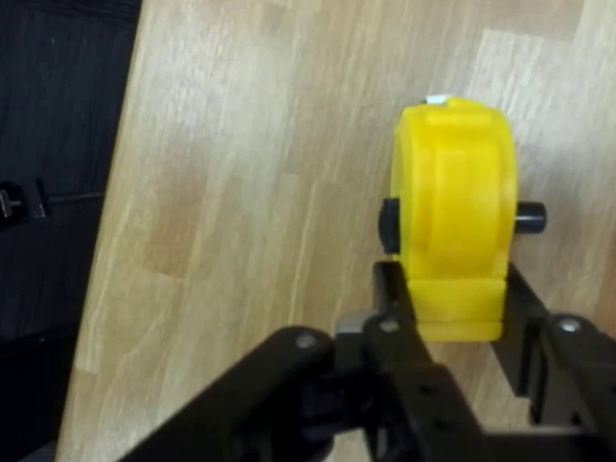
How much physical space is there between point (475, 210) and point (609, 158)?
2.47 inches

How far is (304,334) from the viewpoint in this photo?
4.73 inches

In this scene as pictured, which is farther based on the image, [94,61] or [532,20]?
[94,61]

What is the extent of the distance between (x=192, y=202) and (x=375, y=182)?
0.221 feet

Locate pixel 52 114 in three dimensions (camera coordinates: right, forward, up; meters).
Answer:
(-0.493, 1.153, 0.226)

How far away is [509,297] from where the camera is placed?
0.478 feet

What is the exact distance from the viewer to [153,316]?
21.9 centimetres

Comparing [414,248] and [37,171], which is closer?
[414,248]

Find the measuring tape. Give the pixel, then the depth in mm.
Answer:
(456, 190), 142 mm

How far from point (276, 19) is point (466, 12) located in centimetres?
6.3

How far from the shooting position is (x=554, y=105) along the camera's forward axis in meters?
0.18

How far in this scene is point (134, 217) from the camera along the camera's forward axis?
8.59 inches

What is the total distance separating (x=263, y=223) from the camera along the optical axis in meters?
0.20

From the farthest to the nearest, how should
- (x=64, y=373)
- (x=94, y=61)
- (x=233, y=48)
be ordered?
(x=94, y=61), (x=64, y=373), (x=233, y=48)

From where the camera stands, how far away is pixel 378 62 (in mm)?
190

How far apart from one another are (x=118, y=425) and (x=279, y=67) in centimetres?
14.7

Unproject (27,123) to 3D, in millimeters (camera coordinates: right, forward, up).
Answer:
(-547, 1168, 210)

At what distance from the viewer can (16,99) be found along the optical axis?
116.8 cm

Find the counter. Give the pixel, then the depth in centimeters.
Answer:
(218, 104), 20.6 centimeters
